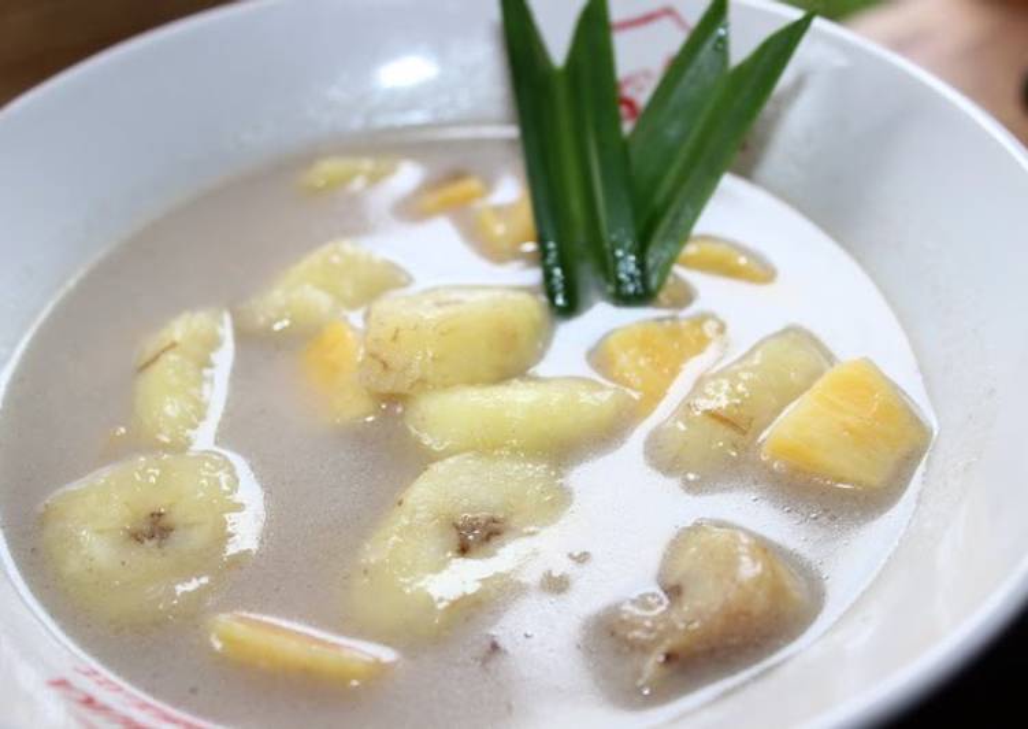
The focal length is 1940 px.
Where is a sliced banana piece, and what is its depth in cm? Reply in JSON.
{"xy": [519, 415], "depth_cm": 31.9}
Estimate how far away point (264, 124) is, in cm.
41.0
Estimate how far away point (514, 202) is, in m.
0.387
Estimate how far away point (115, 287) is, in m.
0.373
